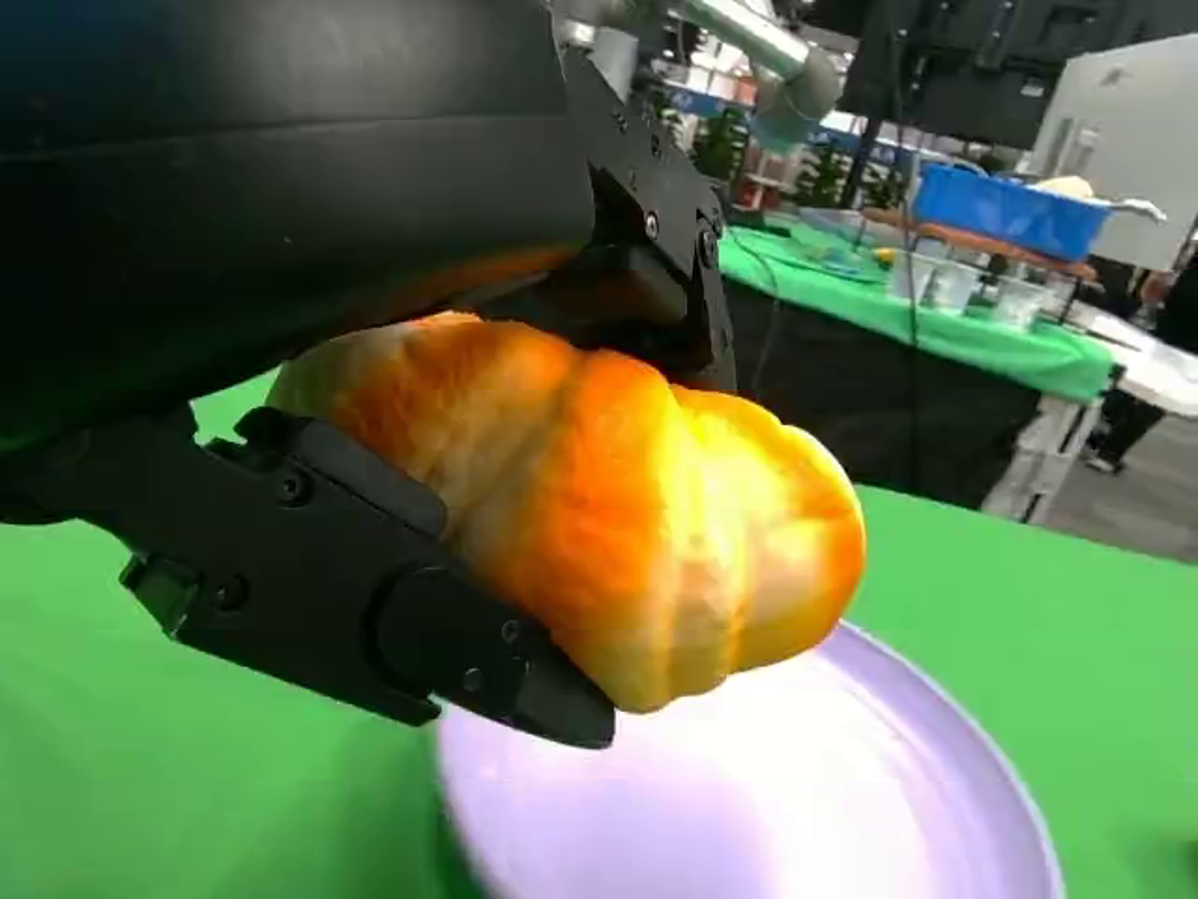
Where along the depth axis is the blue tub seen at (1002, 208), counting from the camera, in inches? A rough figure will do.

About 38 in.

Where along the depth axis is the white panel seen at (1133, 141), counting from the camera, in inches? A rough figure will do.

About 51 in.

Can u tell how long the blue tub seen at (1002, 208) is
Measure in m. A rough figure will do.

That's around 0.24 m.

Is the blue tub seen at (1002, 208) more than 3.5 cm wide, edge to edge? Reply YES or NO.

YES

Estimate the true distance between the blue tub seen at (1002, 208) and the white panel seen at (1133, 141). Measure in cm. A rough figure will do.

I'd say 57 cm.

